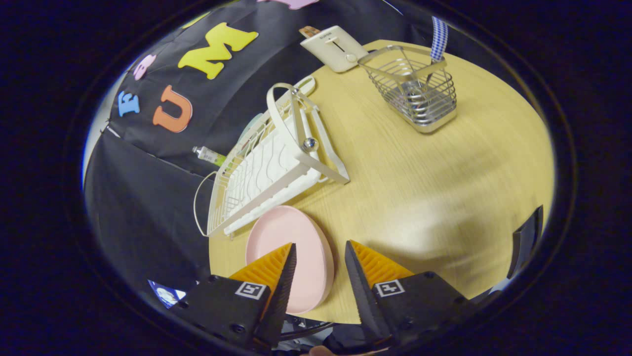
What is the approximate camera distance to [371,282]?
7.1cm

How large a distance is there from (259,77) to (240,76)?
0.331 ft

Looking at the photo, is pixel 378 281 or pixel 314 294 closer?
pixel 378 281

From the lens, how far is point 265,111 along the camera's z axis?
713mm

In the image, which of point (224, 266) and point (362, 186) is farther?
point (224, 266)

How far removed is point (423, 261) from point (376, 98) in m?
0.293

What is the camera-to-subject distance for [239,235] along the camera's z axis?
1.193 ft

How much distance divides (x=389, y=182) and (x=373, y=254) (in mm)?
96

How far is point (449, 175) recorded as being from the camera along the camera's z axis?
121mm

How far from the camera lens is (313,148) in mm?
152

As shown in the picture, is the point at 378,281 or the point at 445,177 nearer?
the point at 378,281

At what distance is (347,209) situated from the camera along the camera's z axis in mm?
189

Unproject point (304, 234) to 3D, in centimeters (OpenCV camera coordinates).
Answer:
(-2.2, 8.2, 20.7)

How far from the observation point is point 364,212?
0.564 feet

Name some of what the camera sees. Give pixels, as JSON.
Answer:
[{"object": "wire basket", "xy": [414, 91]}, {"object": "dish rack", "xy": [266, 168]}]

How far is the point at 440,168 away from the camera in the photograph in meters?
0.132

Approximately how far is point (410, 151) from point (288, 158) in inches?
9.34

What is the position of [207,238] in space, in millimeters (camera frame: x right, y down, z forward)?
(-718, 404, 751)
